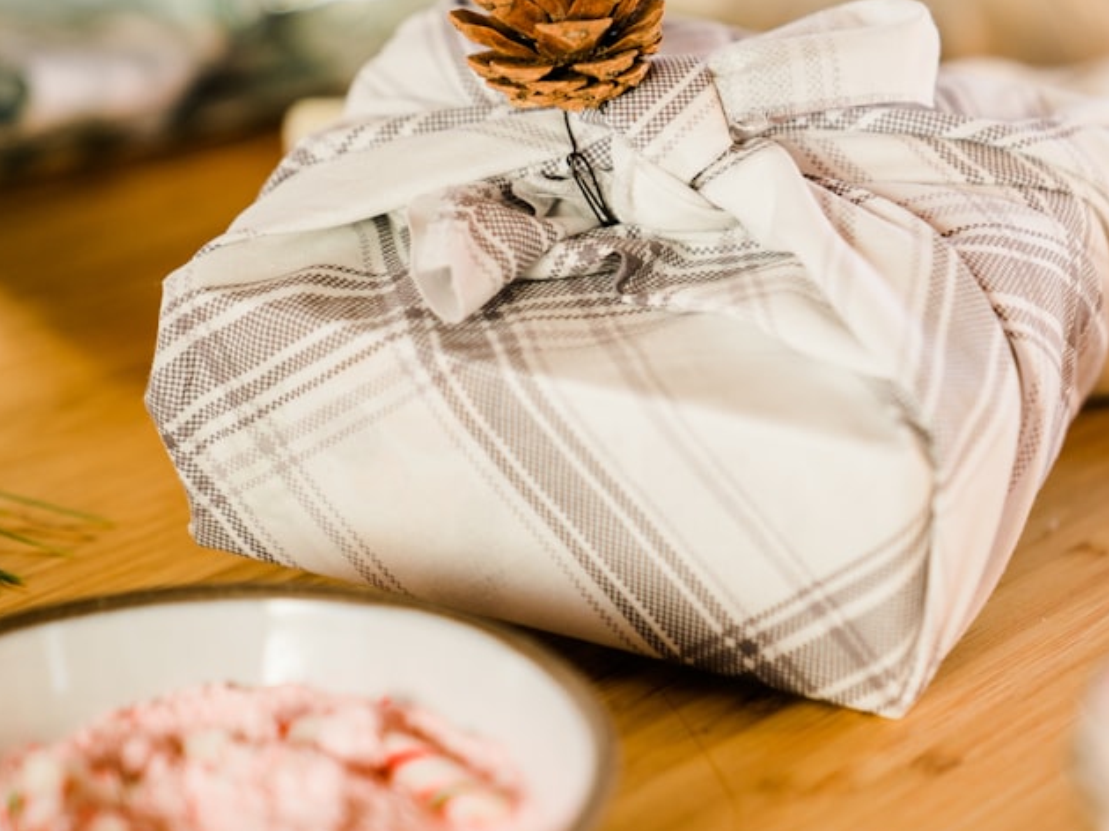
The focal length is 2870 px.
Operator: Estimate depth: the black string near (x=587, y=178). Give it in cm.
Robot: Looks like 66 cm.
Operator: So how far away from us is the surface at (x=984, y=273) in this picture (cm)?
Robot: It's 64 cm away.
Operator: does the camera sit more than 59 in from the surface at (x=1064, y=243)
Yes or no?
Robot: no
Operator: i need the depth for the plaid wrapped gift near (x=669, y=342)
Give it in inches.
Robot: Somewhere near 25 in.
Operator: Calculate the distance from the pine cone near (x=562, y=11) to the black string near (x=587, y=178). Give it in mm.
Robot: My estimate is 50 mm.
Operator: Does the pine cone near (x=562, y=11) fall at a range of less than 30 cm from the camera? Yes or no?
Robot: no
